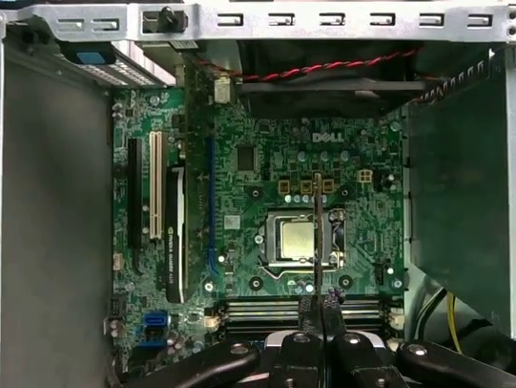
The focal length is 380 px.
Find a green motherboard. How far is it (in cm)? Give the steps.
Position in the image: (253, 170)
Edges: (113, 219), (402, 219)
Span in the image = 402 - 113 = 289 px
Real span ≈ 24.2 cm
Depth = focal length · real span / span in the image = 380 · 24.2 / 289 = 31.8 cm
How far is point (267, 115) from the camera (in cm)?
26.4
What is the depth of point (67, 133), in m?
0.260
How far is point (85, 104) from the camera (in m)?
0.282
